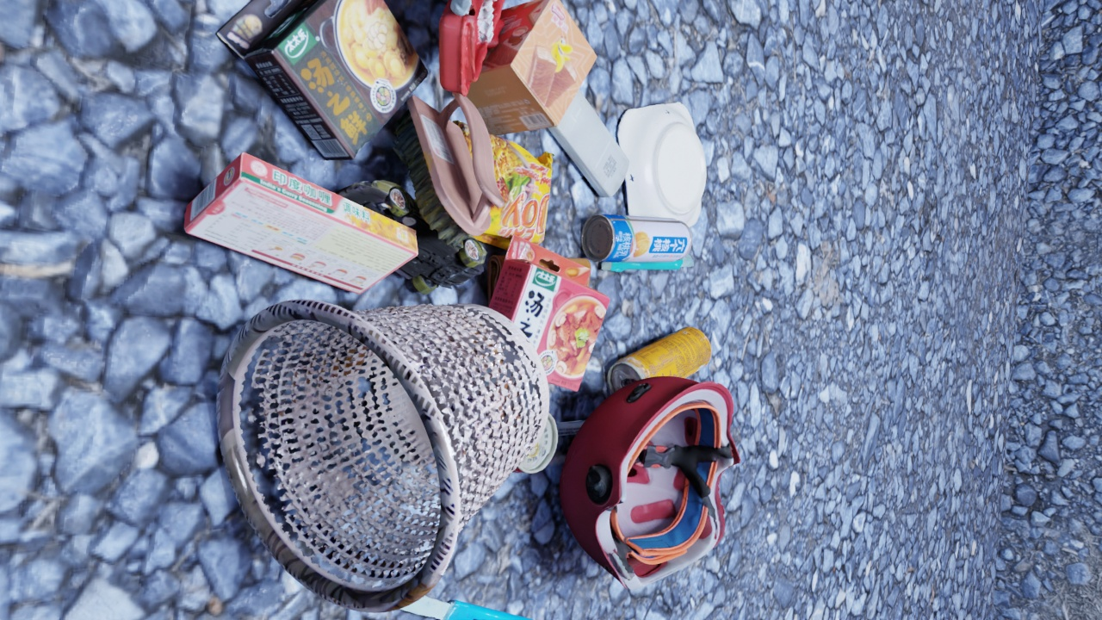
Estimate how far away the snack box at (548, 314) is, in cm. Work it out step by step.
Opposite edges: (586, 259), (547, 378)
Real span across the view ~ 12.4 cm
Span in the image = sqrt((586 - 547)**2 + (378 - 259)**2) = 125 px
Focal length ~ 790 px
Distance from the camera = focal length * real span / span in the image = 790 * 12.4 / 125 = 78.4 cm
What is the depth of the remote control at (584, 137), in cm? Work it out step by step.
Opposite edges: (565, 111), (621, 186)
Real span across the view ~ 10.3 cm
Span in the image = sqrt((621 - 565)**2 + (186 - 111)**2) = 94 px
Distance from the camera = focal length * real span / span in the image = 790 * 10.3 / 94 = 86.6 cm
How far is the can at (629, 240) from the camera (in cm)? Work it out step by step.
Opposite edges: (580, 238), (691, 238)
Real span across the view ~ 12.8 cm
Span in the image = 691 - 580 = 111 px
Distance from the camera = focal length * real span / span in the image = 790 * 12.8 / 111 = 91.1 cm
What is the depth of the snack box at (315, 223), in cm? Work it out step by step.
Opposite edges: (203, 188), (408, 262)
Real span across the view ~ 16.7 cm
Span in the image = sqrt((408 - 203)**2 + (262 - 188)**2) = 218 px
Distance from the camera = focal length * real span / span in the image = 790 * 16.7 / 218 = 60.5 cm
